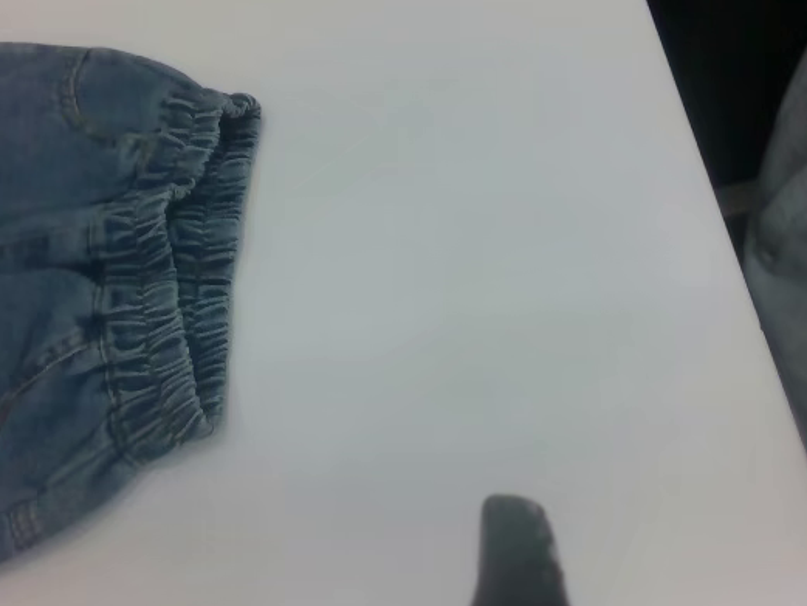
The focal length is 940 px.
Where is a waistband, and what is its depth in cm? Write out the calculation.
Pixel: (175, 285)
Endpoints: (104, 264), (232, 281)
Size in the image = sqrt((232 - 104)**2 + (281 - 264)**2) = 129 px
Actual size ~ 6.9 cm
Depth = focal length * actual size / size in the image = 940 * 6.9 / 129 = 50.3 cm
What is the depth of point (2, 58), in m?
0.613
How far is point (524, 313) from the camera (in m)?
0.471
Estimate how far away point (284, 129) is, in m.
0.558
